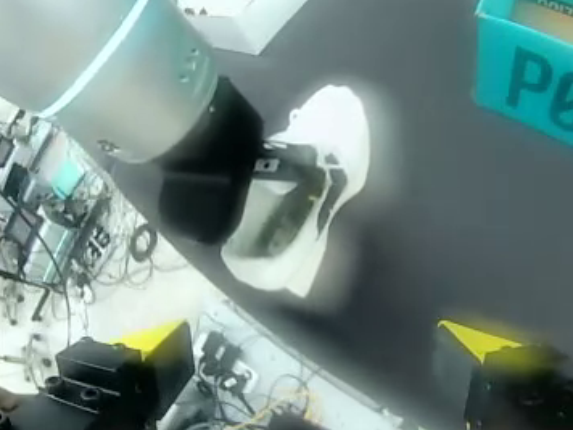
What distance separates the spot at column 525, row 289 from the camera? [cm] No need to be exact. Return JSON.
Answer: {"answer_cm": 30}
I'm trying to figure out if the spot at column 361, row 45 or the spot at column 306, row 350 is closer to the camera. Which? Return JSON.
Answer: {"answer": "spot at column 306, row 350"}
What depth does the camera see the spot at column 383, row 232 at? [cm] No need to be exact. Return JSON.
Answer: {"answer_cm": 40}
